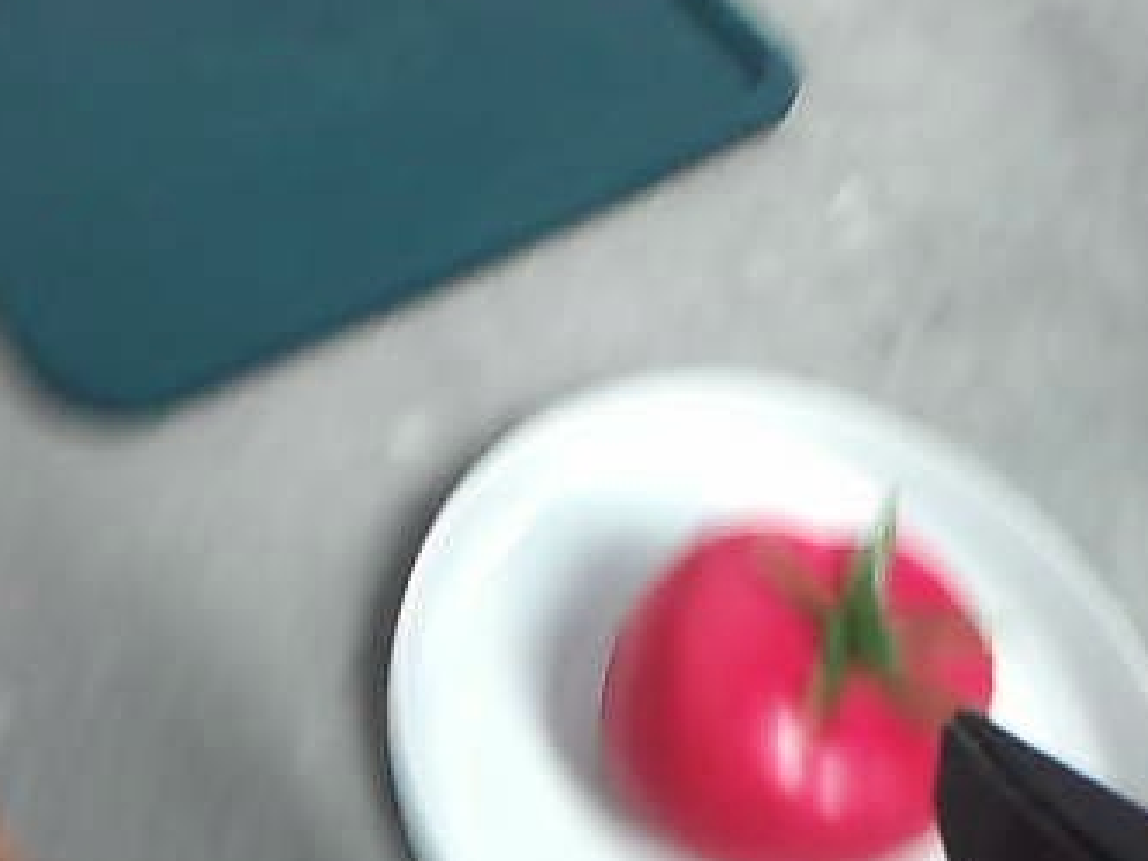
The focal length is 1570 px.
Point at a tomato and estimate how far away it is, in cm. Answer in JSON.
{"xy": [790, 672], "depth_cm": 30.7}
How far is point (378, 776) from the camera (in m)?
0.347
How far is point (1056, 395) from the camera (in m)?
0.451
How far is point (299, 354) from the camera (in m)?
0.405
